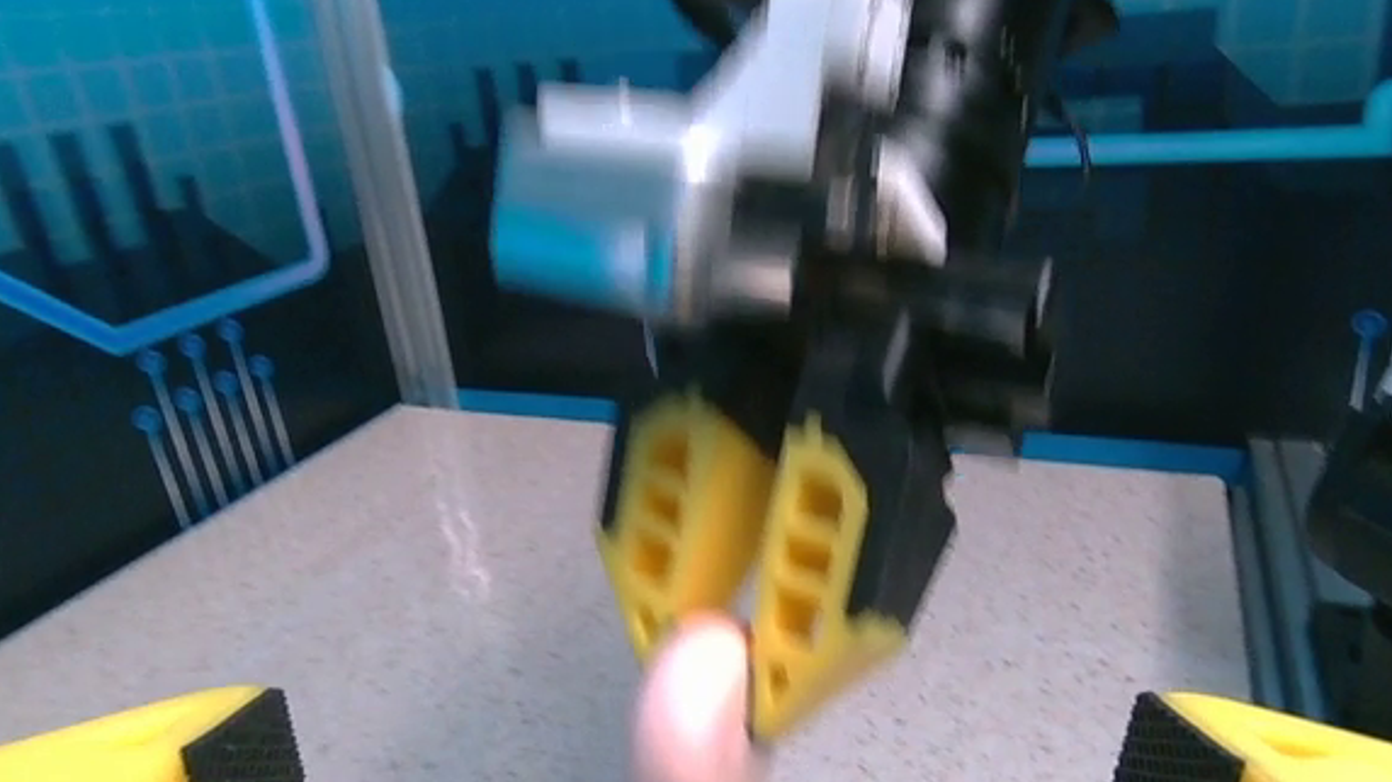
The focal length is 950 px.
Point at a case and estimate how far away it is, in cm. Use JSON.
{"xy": [693, 749], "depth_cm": 18.1}
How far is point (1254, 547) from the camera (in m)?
0.55
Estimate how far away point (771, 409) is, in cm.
21.9
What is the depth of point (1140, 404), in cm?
69.6
